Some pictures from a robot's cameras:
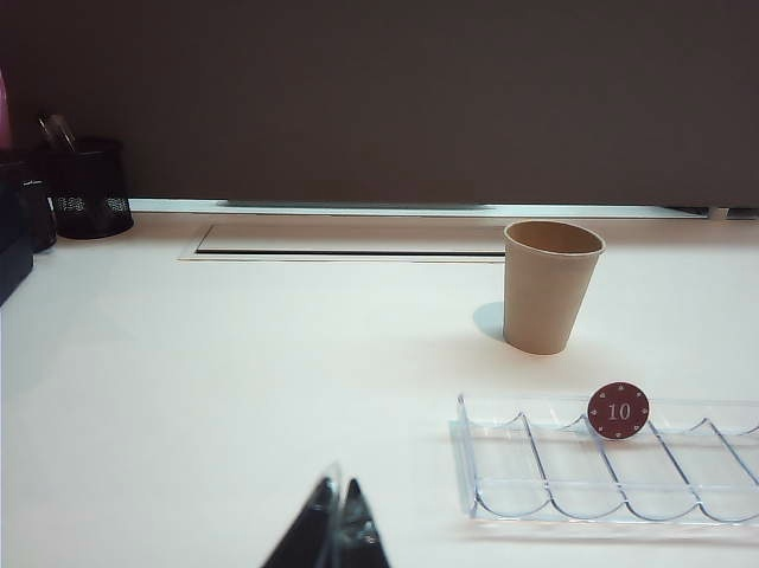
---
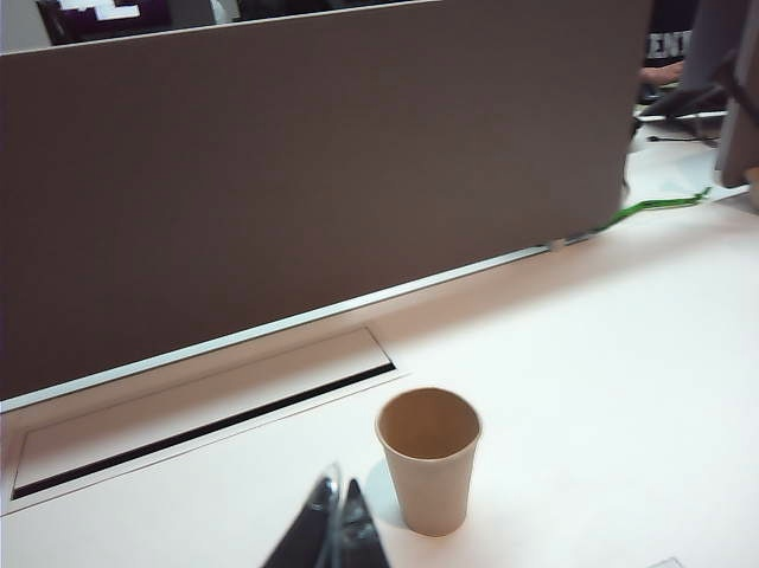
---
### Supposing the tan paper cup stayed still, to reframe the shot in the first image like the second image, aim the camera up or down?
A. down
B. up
B

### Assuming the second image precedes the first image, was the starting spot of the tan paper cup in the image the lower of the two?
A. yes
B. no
A

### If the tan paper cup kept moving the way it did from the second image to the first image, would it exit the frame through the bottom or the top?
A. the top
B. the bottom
A

